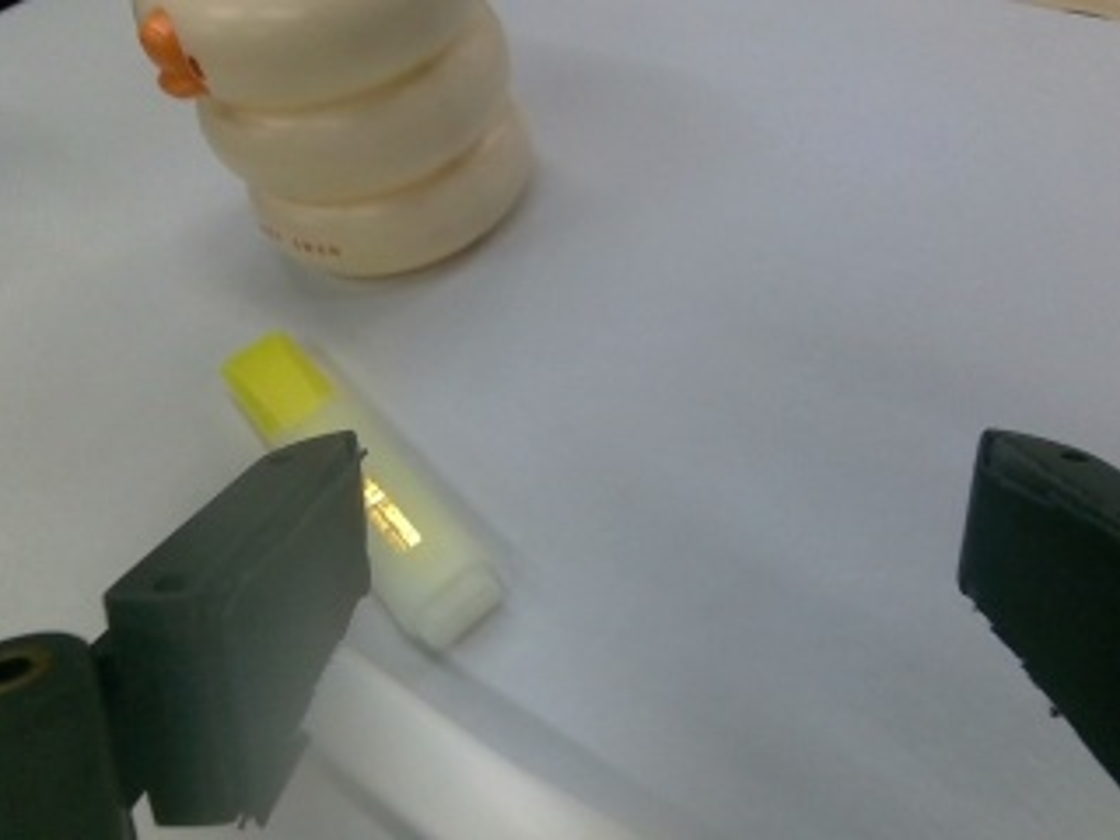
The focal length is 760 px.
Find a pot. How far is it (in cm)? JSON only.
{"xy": [348, 120], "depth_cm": 21.4}
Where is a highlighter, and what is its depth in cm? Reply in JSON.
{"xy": [411, 516], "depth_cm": 18.7}
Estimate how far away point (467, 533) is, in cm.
18.7
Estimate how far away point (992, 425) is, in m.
0.194
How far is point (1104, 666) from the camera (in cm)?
7.3
